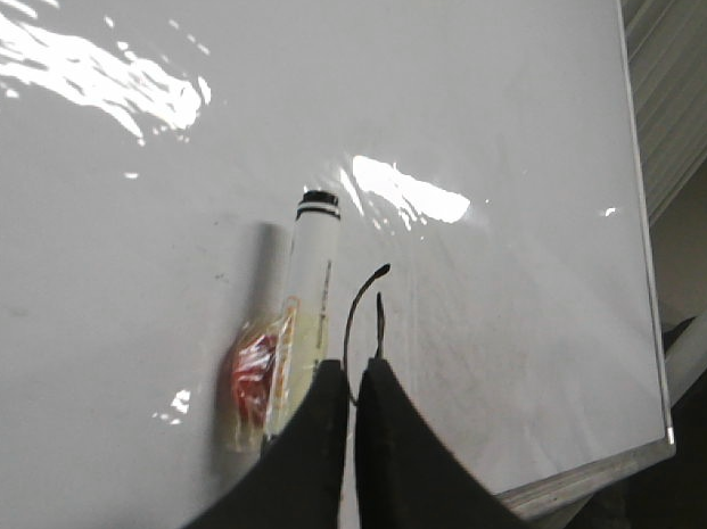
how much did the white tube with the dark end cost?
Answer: can't tell what it cost from a photo.
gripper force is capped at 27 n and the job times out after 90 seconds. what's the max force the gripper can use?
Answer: the gripper force is capped at 27 n.
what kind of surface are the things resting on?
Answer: a shiny white or grey board
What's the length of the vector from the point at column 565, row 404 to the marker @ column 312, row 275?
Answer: They're about 29.3cm apart.
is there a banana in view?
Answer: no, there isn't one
